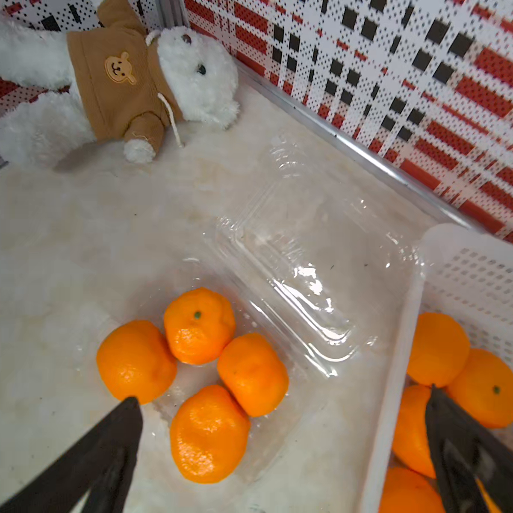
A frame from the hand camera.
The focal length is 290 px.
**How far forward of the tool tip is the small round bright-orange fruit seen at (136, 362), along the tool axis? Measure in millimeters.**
Looking down the gripper's axis, the fingertips are behind the small round bright-orange fruit seen at (136, 362) by 135 mm.

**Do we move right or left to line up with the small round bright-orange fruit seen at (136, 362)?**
Aligning the TCP with the small round bright-orange fruit seen at (136, 362) requires a shift to the left.

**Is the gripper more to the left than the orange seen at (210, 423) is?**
no

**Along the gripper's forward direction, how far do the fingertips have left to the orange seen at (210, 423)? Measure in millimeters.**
The orange seen at (210, 423) lies ahead of the gripper tips, along the gripper axis, by 109 mm.

